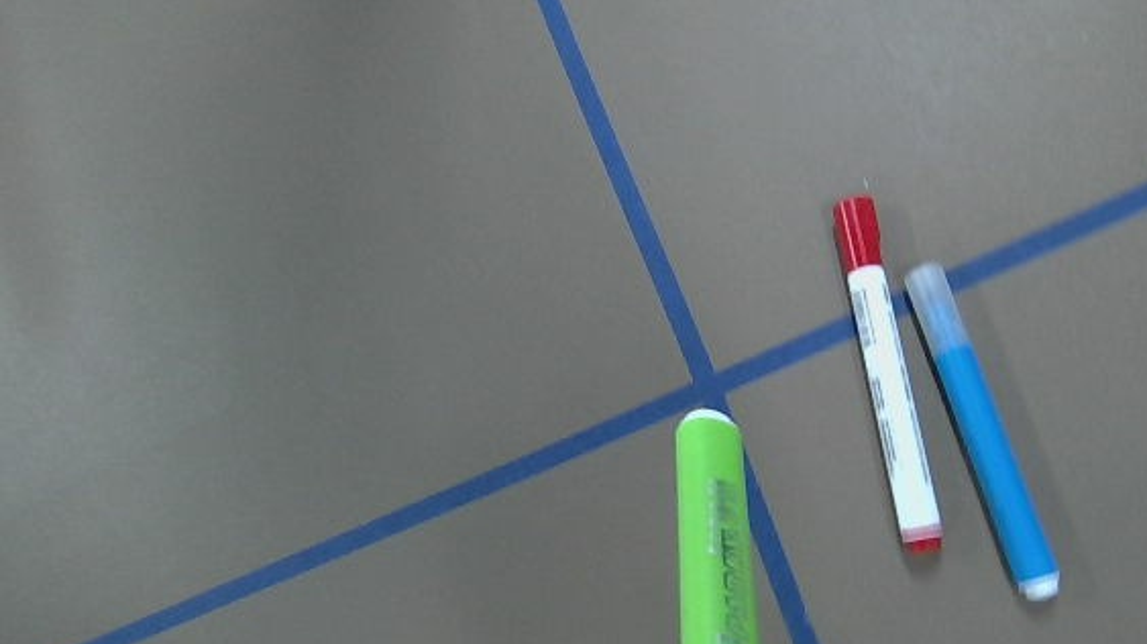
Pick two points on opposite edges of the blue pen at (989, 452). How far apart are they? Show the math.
True size ≈ 13.7 cm
Endpoints: (917, 267), (1046, 599)
Apparent size = √((1046 - 917)² + (599 - 267)²) = 356 px
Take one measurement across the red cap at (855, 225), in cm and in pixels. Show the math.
True size ≈ 2.8 cm
Endpoints: (850, 197), (863, 263)
Apparent size = √((863 - 850)² + (263 - 197)²) = 67 px
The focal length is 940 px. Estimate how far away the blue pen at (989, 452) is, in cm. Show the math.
Depth = focal length × true size / apparent size = 940 × 13.7 / 356 = 36.2 cm
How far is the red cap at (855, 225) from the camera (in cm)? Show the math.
Depth = focal length × true size / apparent size = 940 × 2.8 / 67 = 39.3 cm
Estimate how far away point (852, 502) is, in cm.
38.1
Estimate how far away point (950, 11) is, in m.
0.398
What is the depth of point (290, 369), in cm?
45.7
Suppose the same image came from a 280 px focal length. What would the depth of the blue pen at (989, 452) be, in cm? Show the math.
Depth = focal length × true size / apparent size = 280 × 13.7 / 356 = 10.8 cm
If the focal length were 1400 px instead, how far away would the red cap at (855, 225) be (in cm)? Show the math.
Depth = focal length × true size / apparent size = 1400 × 2.8 / 67 = 58.5 cm
